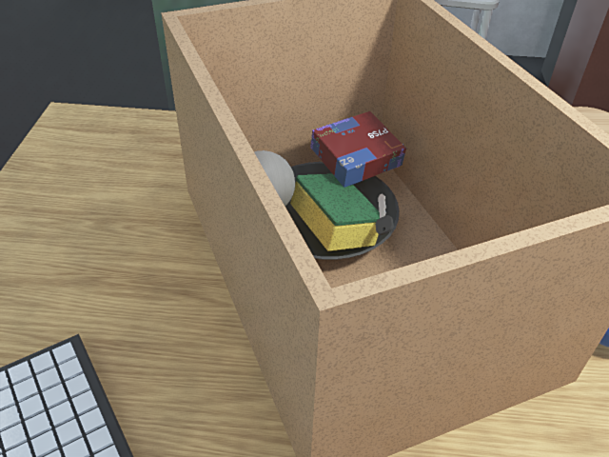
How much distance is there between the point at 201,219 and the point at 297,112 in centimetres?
16.4

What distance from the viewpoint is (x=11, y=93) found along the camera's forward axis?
239.6 cm

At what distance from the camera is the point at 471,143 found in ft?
1.909

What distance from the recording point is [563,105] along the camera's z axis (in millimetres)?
467

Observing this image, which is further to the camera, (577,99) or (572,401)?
(577,99)

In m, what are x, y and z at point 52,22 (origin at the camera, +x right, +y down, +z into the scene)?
(-1.189, -0.973, 2.851)

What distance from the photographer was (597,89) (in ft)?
5.713

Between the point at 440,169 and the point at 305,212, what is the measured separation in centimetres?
15.3

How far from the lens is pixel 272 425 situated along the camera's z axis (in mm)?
507

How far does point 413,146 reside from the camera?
0.690 meters

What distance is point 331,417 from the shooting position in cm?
40.4

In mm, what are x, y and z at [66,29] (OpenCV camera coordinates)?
(-1108, -927, 2805)

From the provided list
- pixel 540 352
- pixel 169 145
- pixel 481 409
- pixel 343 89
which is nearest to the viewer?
pixel 540 352

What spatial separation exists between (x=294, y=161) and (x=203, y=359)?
286 mm

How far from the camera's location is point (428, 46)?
0.609 m

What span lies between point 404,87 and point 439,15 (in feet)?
0.353

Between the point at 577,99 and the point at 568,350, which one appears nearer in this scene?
the point at 568,350
